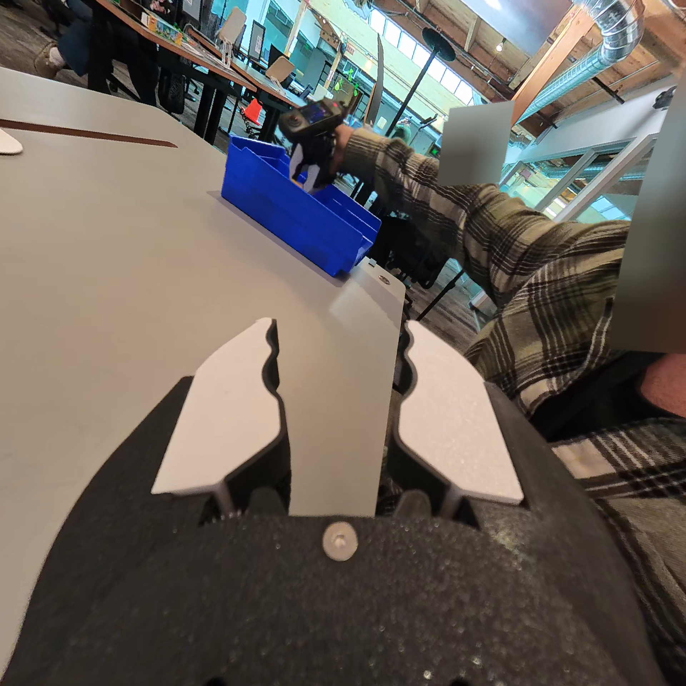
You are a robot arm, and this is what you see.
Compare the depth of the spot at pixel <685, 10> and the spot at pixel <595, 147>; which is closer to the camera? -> spot at pixel <685, 10>
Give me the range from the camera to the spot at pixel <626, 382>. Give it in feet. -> 0.9
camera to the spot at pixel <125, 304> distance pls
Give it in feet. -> 0.9
